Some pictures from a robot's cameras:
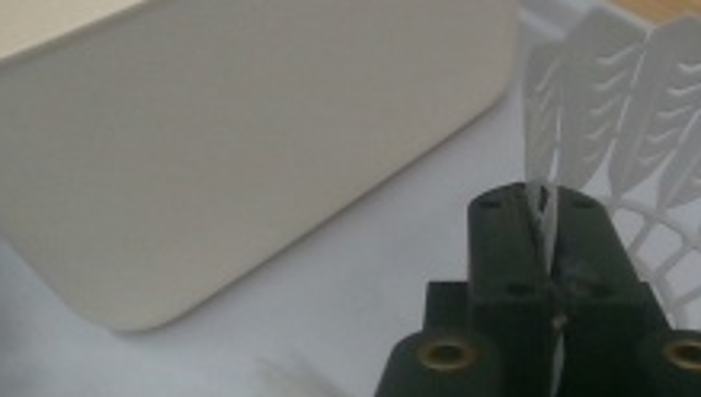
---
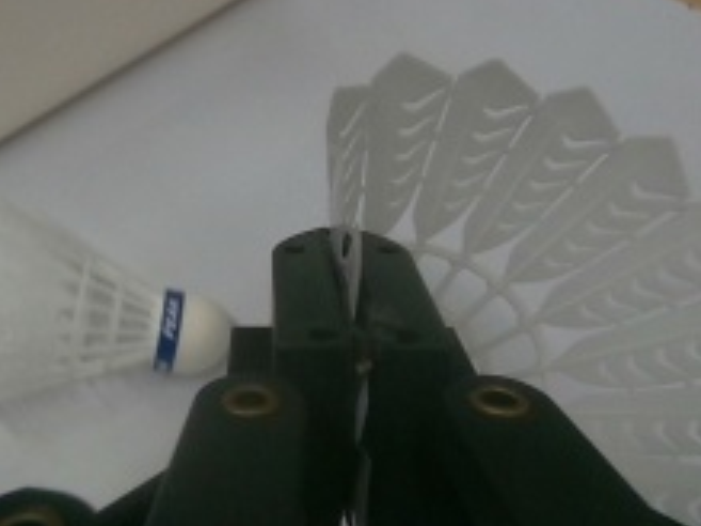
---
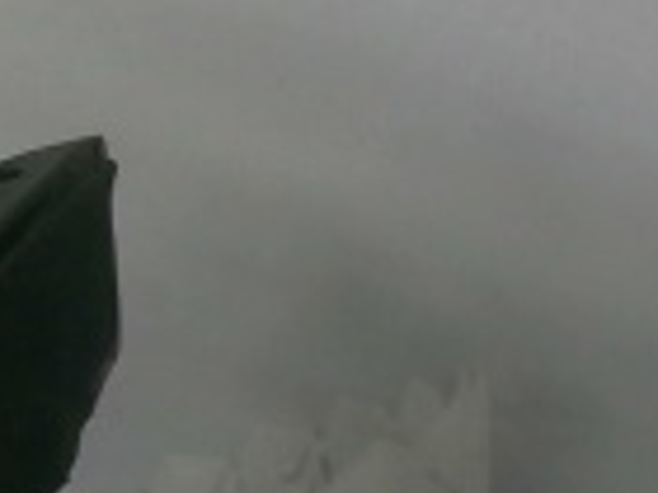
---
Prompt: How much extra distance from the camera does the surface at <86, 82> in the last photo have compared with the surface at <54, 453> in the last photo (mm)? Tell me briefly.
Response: Roughly 82 millimetres.

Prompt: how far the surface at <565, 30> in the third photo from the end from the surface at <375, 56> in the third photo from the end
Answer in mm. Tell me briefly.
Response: Close to 183 millimetres.

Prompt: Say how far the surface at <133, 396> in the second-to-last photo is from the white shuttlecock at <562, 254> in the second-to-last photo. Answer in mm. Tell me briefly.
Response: I'd say 136 millimetres.

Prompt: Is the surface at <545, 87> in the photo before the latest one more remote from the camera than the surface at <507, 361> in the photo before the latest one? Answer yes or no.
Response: Yes

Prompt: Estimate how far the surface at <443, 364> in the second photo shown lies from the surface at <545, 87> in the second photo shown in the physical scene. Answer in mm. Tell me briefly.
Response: Around 259 millimetres, point to point.

